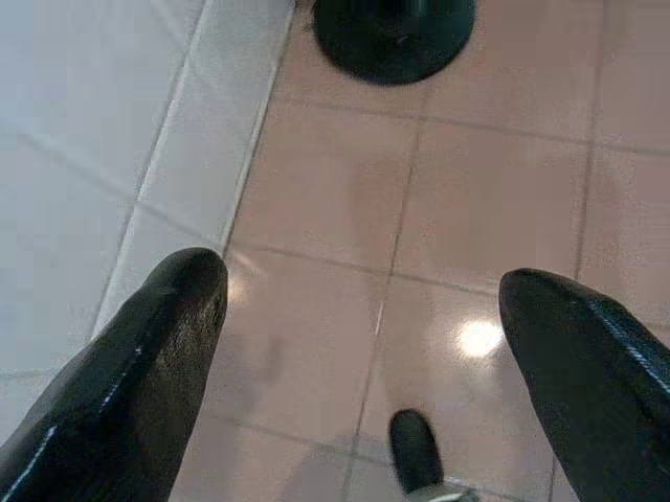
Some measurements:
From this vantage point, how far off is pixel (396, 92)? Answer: ~80.8 cm
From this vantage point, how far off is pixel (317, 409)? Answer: ~67.2 cm
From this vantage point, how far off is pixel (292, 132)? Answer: ~80.5 cm
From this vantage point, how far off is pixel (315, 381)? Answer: ~68.3 cm
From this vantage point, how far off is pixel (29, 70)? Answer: ~32.2 cm
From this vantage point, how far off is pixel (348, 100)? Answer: ~81.3 cm
